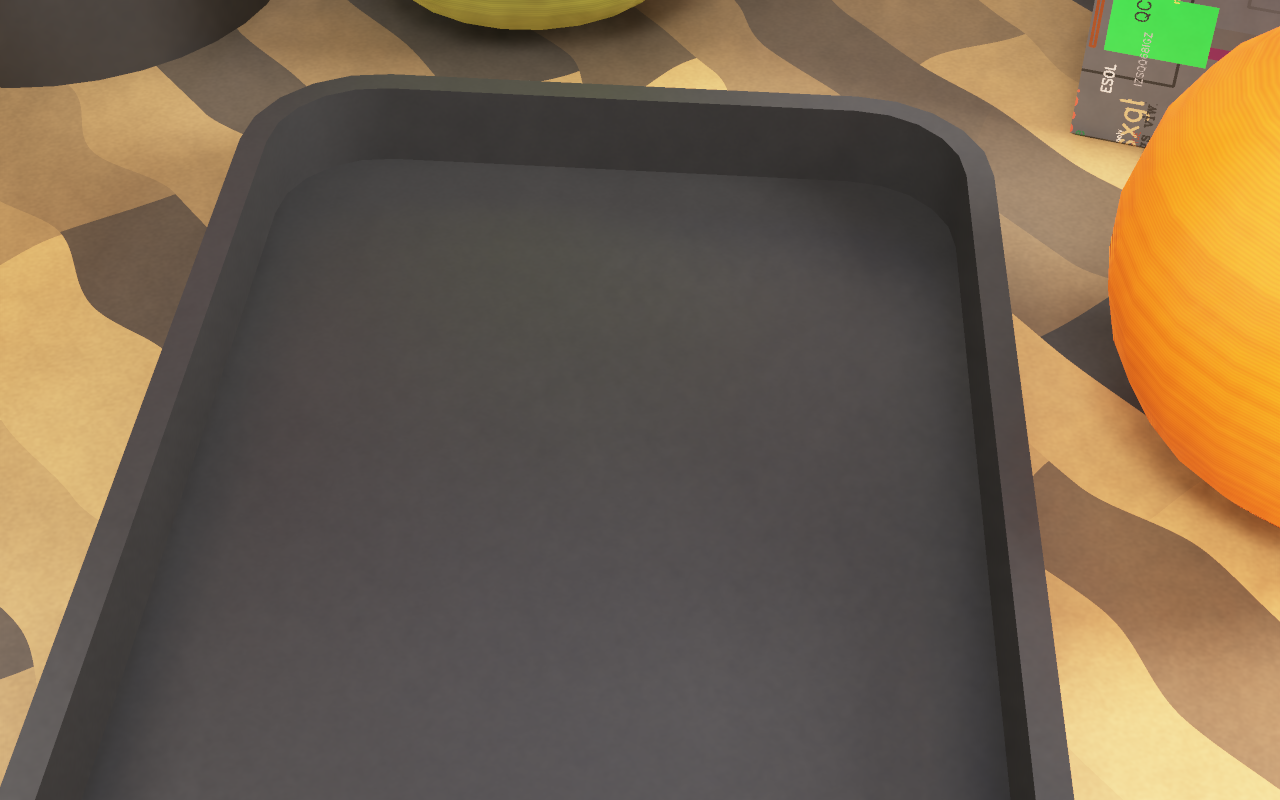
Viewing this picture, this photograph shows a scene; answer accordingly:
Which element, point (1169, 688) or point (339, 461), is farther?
point (339, 461)

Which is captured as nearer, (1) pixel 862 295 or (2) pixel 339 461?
(2) pixel 339 461

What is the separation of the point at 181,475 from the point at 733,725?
0.08 m

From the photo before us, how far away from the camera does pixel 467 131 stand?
0.33m

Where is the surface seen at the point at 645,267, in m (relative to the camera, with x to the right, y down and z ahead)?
(0.001, -0.020, 0.312)

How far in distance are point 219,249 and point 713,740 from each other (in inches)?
4.15

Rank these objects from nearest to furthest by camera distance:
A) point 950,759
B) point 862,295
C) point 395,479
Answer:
point 950,759, point 395,479, point 862,295

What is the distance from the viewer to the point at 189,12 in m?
0.36

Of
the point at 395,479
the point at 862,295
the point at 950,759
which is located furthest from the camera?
the point at 862,295

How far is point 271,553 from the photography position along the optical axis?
0.868 feet

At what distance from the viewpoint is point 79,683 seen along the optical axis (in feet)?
0.76

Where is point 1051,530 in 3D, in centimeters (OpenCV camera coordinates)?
(5.6, 1.8, 27.5)

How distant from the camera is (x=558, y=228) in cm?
32.0

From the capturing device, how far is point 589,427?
0.28 metres

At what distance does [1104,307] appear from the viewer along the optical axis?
1.024ft

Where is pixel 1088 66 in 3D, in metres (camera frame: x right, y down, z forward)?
(0.075, -0.056, 0.338)

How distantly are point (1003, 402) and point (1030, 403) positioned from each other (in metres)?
0.03

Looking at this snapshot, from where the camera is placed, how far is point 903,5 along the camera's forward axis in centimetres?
38.0

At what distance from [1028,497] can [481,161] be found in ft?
0.39

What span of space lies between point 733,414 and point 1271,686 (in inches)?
3.20

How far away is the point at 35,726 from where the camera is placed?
0.737 feet

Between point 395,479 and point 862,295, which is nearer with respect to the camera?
point 395,479
